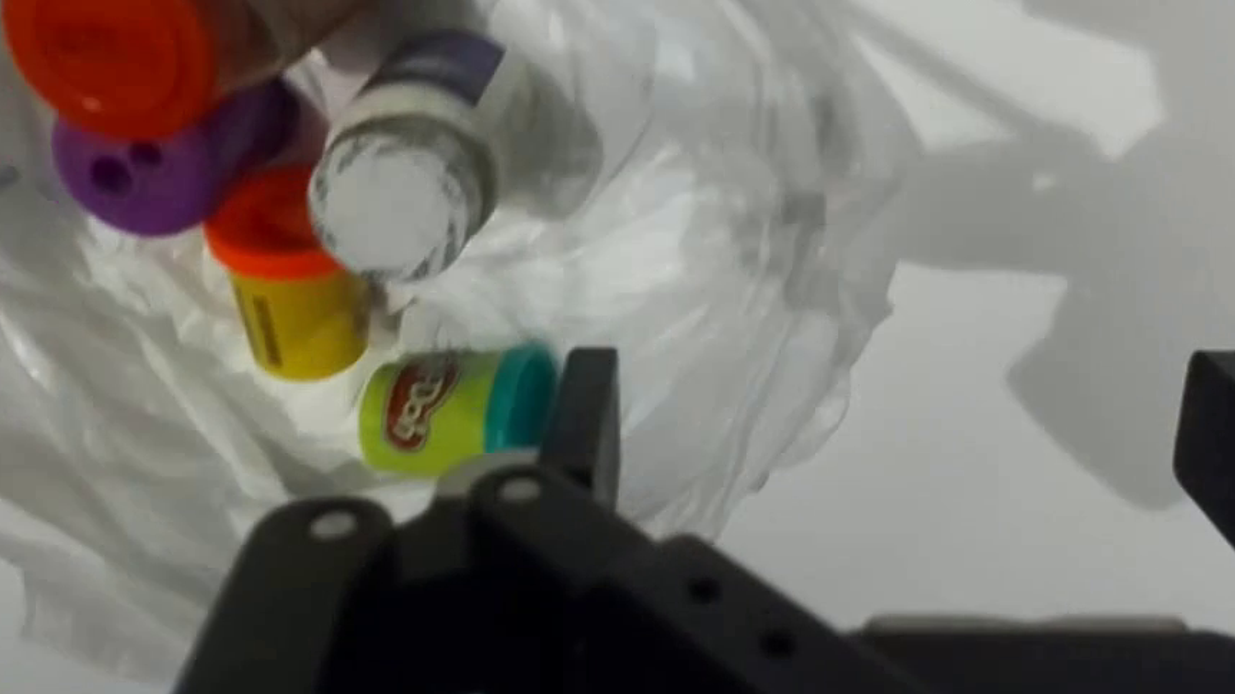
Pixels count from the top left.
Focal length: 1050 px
Prompt: Counting objects from the left edge of the photo, would the white bottle at 410,175 be counted before the red lid at 123,17?
Response: no

Prompt: Which would a lidar pulse from the camera bounce back from later: the teal lid at 519,412 or the red lid at 123,17?
Response: the teal lid

Prompt: Would the teal lid at 519,412 lead if the red lid at 123,17 and the teal lid at 519,412 got reeled in toward the camera together?
Response: no

Prompt: If the robot clears objects from left to right in the image, which does it pick first, the red lid at 123,17 or the white bottle at 410,175?
Response: the red lid

